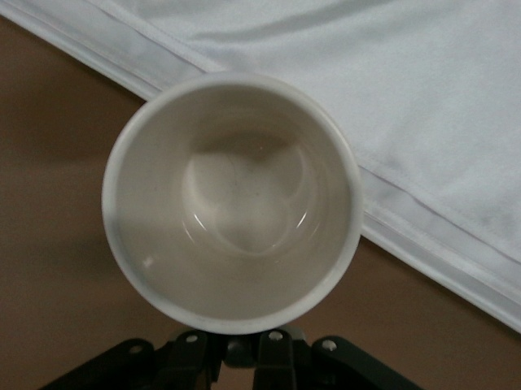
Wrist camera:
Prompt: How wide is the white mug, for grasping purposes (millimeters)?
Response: 93

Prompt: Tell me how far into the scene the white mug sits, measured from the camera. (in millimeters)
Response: 193

